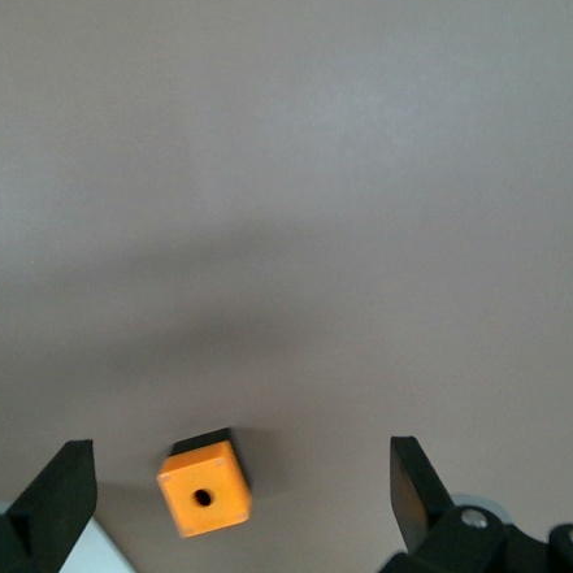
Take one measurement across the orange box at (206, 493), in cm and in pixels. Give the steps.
Real size ≈ 9.6 cm
Opposite edges: (189, 440), (218, 527)
Apparent size = √((218 - 189)² + (527 - 440)²) = 92 px
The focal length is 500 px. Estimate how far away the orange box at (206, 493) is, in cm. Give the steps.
Distance = focal length × real size / apparent size = 500 × 9.6 / 92 = 52.2 cm
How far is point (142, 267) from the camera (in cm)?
54.2
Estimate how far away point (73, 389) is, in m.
0.572
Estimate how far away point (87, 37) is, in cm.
50.0
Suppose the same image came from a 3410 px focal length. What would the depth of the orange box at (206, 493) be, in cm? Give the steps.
Distance = focal length × real size / apparent size = 3410 × 9.6 / 92 = 355.8 cm
